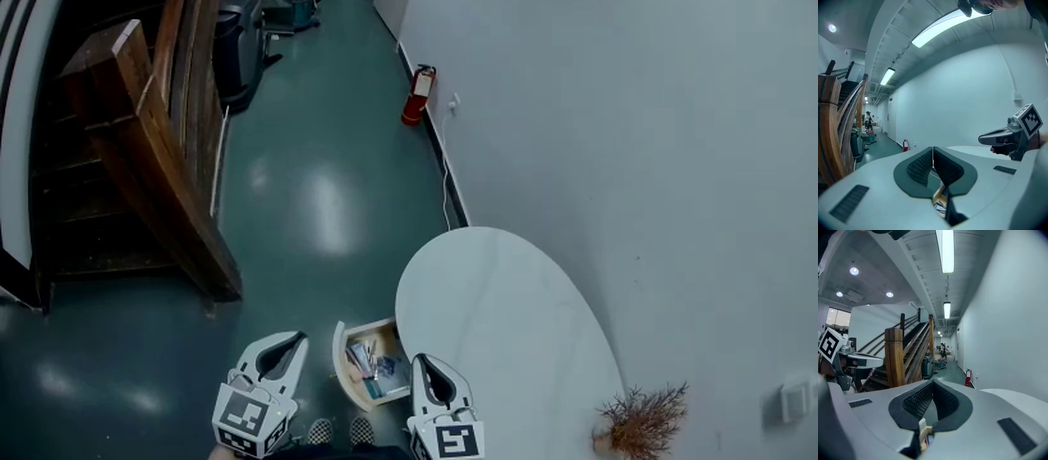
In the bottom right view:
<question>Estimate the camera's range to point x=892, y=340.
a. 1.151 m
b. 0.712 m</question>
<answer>b. 0.712 m</answer>
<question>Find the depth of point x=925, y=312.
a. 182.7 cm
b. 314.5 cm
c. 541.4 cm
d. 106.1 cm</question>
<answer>c. 541.4 cm</answer>
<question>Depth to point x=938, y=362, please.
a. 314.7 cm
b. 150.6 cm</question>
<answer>a. 314.7 cm</answer>
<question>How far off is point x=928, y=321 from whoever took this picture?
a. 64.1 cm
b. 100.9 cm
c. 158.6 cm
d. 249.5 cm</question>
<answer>d. 249.5 cm</answer>
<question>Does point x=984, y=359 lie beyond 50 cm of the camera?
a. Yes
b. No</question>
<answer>a. Yes</answer>
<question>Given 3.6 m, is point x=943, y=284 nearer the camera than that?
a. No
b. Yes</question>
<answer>b. Yes</answer>
